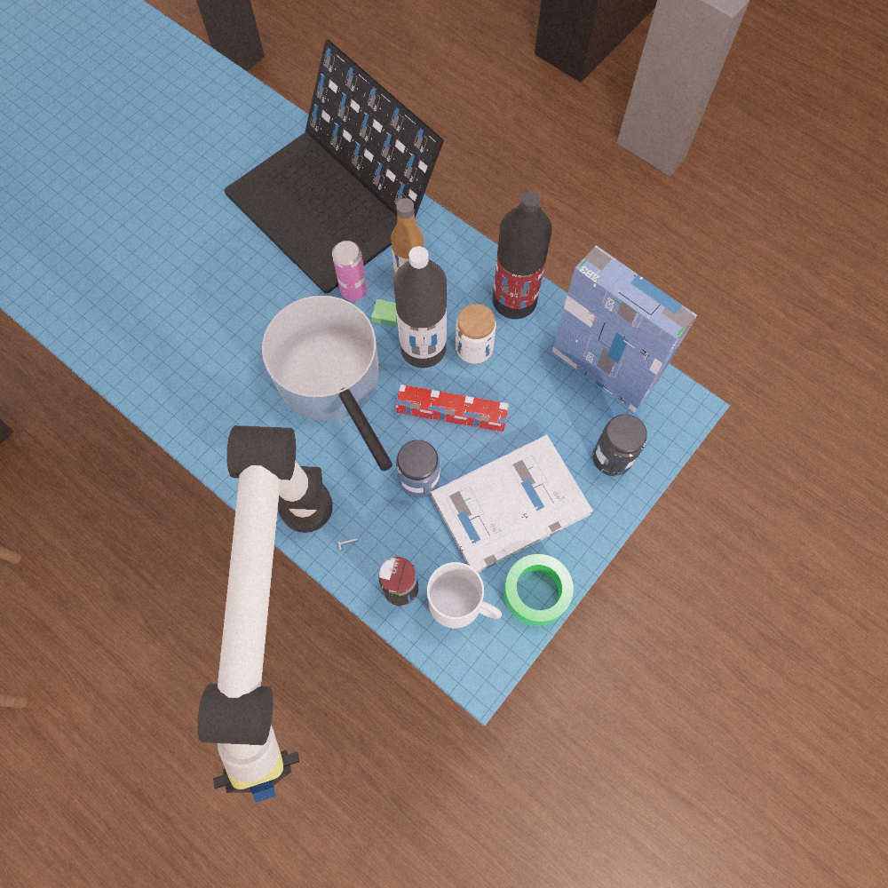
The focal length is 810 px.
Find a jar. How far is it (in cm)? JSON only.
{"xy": [620, 445], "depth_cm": 134.6}
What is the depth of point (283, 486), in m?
1.188
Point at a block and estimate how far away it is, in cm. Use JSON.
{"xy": [384, 313], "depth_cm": 155.5}
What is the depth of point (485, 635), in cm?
136.2
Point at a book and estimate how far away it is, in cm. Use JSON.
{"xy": [511, 503], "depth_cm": 141.8}
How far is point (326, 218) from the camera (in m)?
1.641
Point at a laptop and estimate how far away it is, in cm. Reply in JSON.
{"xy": [340, 171], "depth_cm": 168.3}
